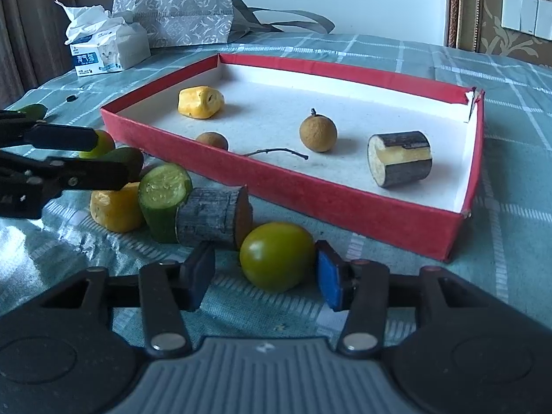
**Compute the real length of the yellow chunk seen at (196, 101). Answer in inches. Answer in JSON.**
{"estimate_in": 1.8}

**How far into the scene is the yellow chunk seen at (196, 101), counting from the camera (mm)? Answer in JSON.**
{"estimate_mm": 301}

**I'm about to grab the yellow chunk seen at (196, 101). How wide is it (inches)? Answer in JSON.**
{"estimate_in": 1.2}

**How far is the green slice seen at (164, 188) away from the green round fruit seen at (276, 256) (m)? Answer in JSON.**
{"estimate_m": 0.077}

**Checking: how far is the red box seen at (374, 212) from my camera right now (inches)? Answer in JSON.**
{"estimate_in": 6.3}

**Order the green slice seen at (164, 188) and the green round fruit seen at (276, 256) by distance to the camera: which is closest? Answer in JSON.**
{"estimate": "green round fruit"}

